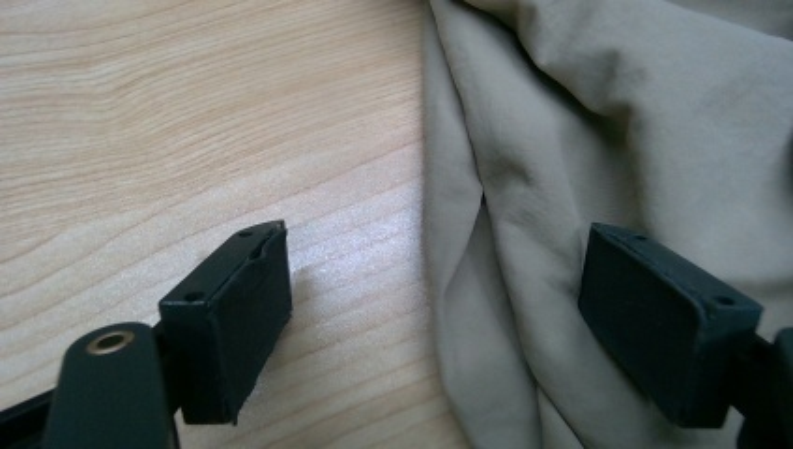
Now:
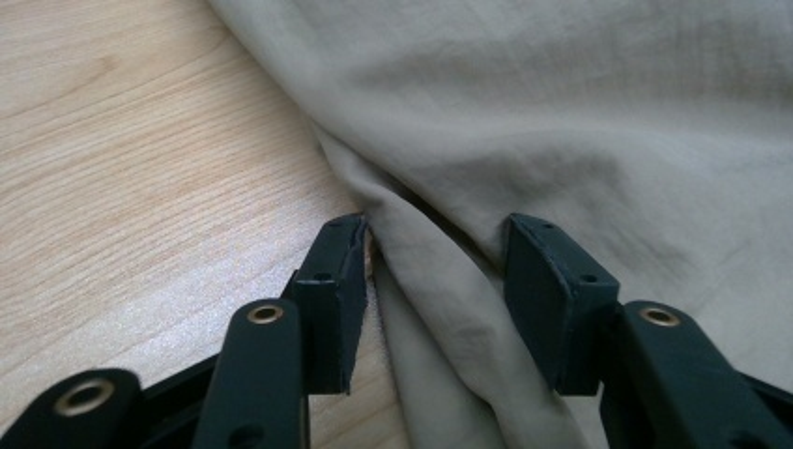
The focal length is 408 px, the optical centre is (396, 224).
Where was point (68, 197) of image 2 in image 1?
[190, 87]
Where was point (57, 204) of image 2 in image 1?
[180, 92]
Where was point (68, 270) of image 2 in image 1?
[190, 146]
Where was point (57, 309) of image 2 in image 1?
[182, 177]
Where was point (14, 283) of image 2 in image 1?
[147, 152]
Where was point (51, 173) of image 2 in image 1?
[175, 66]
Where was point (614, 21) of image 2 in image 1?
out of view
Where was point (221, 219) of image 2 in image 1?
[324, 117]
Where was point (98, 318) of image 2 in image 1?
[216, 188]
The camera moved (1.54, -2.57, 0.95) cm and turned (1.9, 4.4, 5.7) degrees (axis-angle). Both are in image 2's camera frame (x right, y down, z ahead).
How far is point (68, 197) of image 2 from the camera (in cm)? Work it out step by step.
In image 1: (190, 87)
Lens distortion: small
Corrected for the turn = (190, 87) rotated by (-1.9, -4.4, -5.7) degrees = (139, 120)
Shift in y = 120 - 197 = -77 px
Pixels from centre = 120 - 224 = -104 px
Depth = (focal length · move down - pixels from centre · move ahead) / shift = (408 · (-2.57) - (-104) · 0.95) / (-77) = (-1048.56 - (-98.8)) / (-77) = -949.76 / (-77) = 12.3 cm
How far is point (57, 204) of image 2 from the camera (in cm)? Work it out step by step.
In image 1: (180, 92)
Lens distortion: small
Corrected for the turn = (180, 92) rotated by (-1.9, -4.4, -5.7) degrees = (128, 125)
Shift in y = 125 - 204 = -79 px
Pixels from centre = 125 - 224 = -99 px
Depth = (focal length · move down - pixels from centre · move ahead) / shift = (408 · (-2.57) - (-99) · 0.95) / (-79) = (-1048.56 - (-94.05)) / (-79) = -954.51 / (-79) = 12.1 cm
